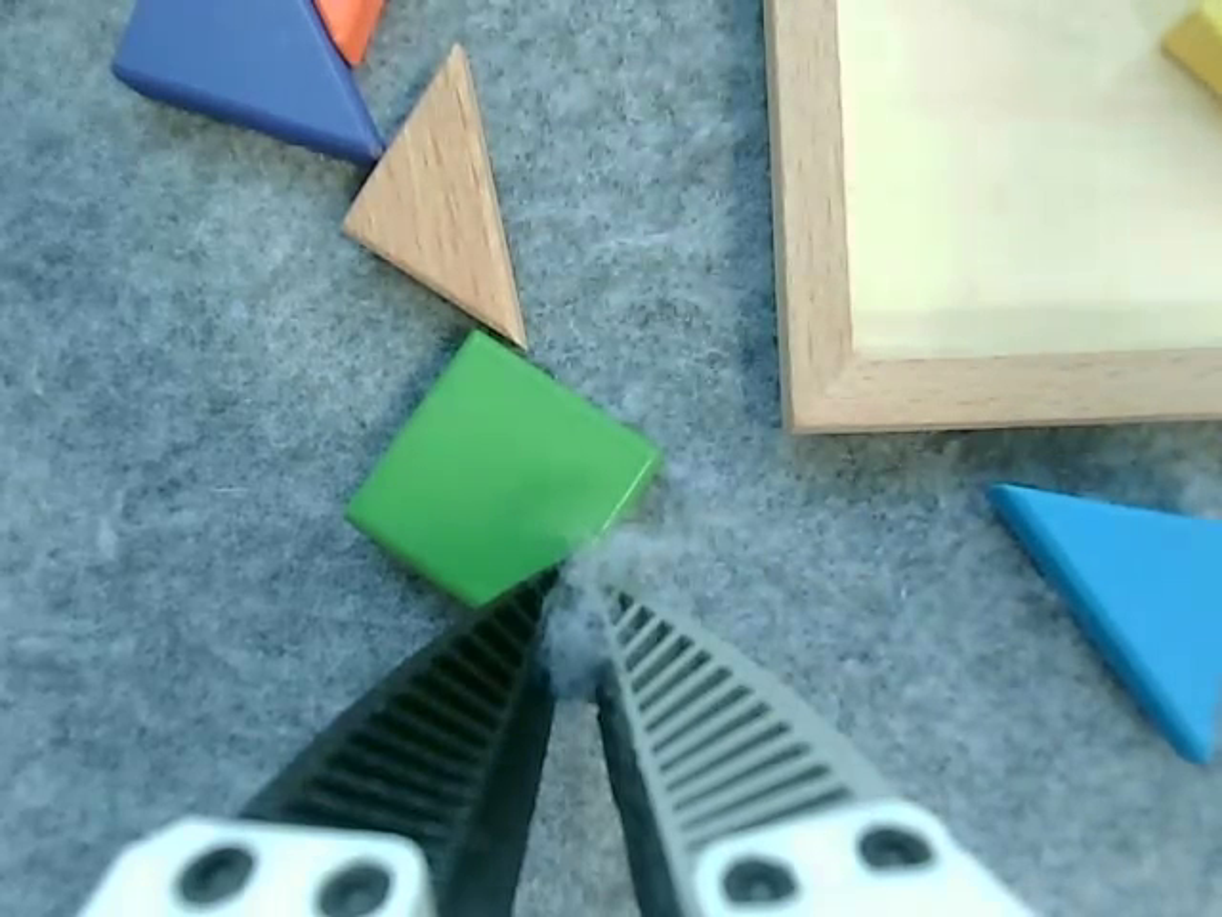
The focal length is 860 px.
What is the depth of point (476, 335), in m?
0.13
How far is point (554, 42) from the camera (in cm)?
14.5
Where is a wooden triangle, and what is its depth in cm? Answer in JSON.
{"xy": [443, 201], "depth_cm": 13.4}
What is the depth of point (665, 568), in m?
0.14
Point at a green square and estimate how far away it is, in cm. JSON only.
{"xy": [501, 493], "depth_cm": 12.9}
